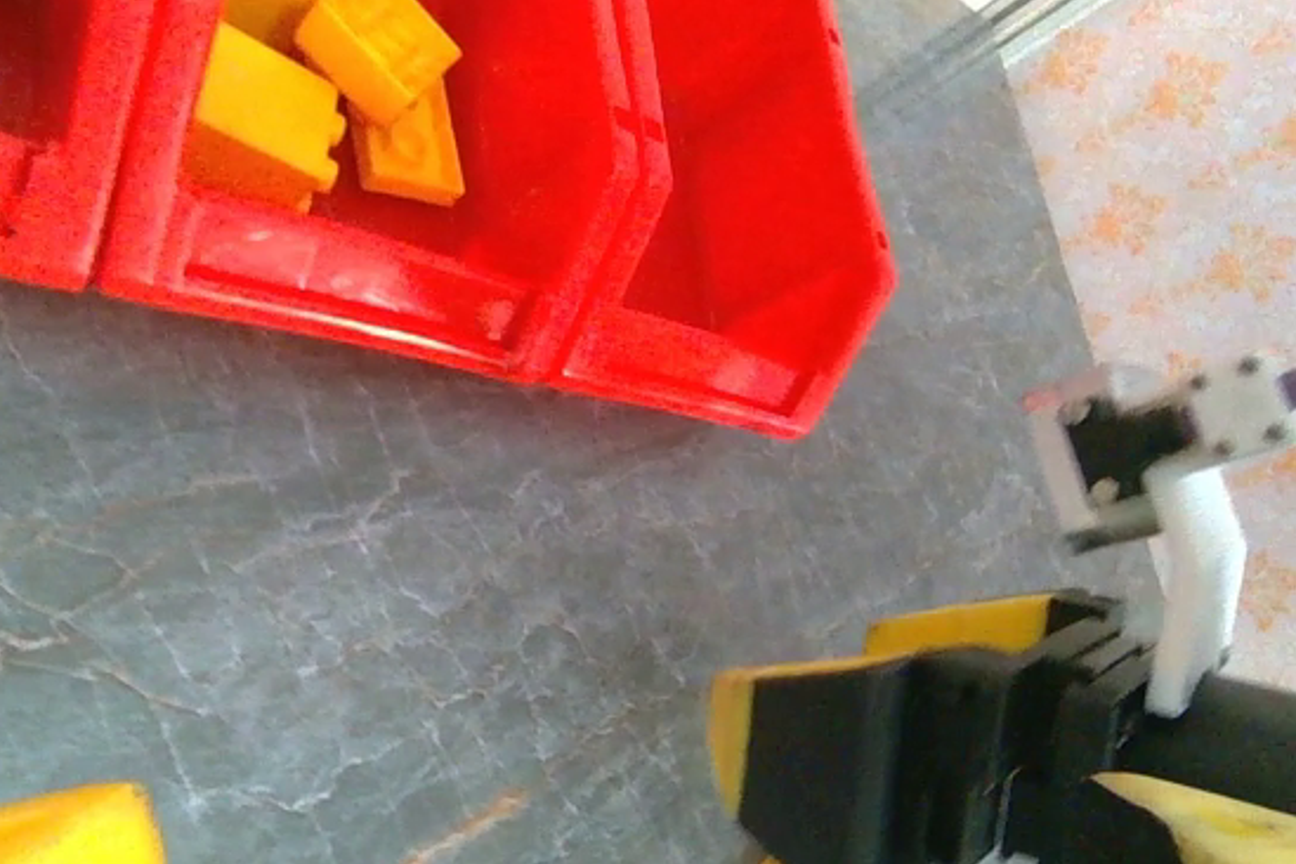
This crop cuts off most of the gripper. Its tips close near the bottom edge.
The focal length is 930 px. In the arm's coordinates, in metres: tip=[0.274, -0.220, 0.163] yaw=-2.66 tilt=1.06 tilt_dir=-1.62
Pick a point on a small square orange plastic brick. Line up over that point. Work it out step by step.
Small square orange plastic brick: pixel (367, 34)
Going straight down, the gripper lands at: (150, 856)
Offset right in the image ≈ 0.005 m
Offset up in the image ≈ 0.203 m
Image right, in the arm's axes = (cos(yaw), sin(yaw)) = (cos(-2.66), sin(-2.66)) = (-0.886, -0.463)
Image up, in the arm's axes = (-sin(yaw), cos(yaw)) = (0.463, -0.886)
Move = offset right × image right + offset up × image up = 0.005 × (-0.886, -0.463) + 0.203 × (0.463, -0.886) = (0.090, -0.182) m
New position = tip + move = (0.274, -0.220) + (0.090, -0.182) = (0.364, -0.402) m
Length of the move = √(0.090² + (-0.182)²) = 0.203 m
Lined up to begin with (within 0.02 m)? 0.203 ≥ 0.02, so no
